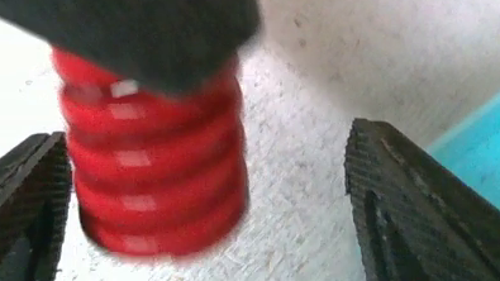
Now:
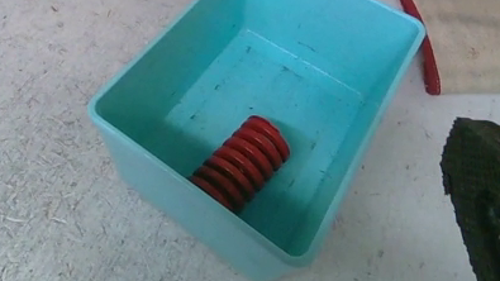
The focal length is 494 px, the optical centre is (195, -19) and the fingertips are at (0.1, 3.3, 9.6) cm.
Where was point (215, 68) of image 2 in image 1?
[483, 155]
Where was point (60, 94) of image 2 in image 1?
[294, 126]
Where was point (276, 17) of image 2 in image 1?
out of view
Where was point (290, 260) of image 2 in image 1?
out of view
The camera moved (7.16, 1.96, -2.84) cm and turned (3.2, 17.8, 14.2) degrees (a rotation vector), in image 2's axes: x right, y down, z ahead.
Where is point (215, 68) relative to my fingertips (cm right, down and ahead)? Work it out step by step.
Match in image 1: (483, 155)
Lens distortion: small
With the camera's turn undone = (483, 155) rotated by (-3.2, -17.8, -14.2) degrees = (340, 112)
Disparity in x = 340 - 215 = 125 px
Pixels from centre = 340 - 195 = 145 px
Depth = (focal length · move right - pixels from centre · move ahead) / disparity = (494 · 7.16 - 145 · (-2.84)) / 125 = (3537.04 - (-411.8)) / 125 = 3948.84 / 125 = 31.6 cm
Right of the camera = (x - centre x) · depth / focal length = (215 - 195) · 31.6 / 494 = 1.3 cm
Down from the camera = (y - centre y) · depth / focal length = (68 - (-19)) · 31.6 / 494 = 5.6 cm
Offset = (right, down, depth) - fingertips = (1.3, 5.6, 31.6) - (0.1, 3.3, 9.6) = (1.2, 2.3, 22.0) cm
Would closing now pinch that exact spot? no
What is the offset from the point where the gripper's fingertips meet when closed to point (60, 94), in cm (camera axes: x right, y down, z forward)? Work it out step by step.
Match in image 1: (294, 126)
Lens distortion: small
With the camera's turn undone = (294, 126) rotated by (-3.2, -17.8, -14.2) degrees = (177, 143)
Disparity in x = 177 - 60 = 117 px
Pixels from centre = 177 - 195 = -18 px
Depth = (focal length · move right - pixels from centre · move ahead) / disparity = (494 · 7.16 - (-18) · (-2.84)) / 117 = (3537.04 - 51.12) / 117 = 3485.92 / 117 = 29.8 cm
Right of the camera = (x - centre x) · depth / focal length = (60 - 195) · 29.8 / 494 = -8.1 cm
Down from the camera = (y - centre y) · depth / focal length = (94 - (-19)) · 29.8 / 494 = 6.8 cm
Offset = (right, down, depth) - fingertips = (-8.1, 6.8, 29.8) - (0.1, 3.3, 9.6) = (-8.2, 3.5, 20.2) cm
Would closing now pinch that exact spot? no
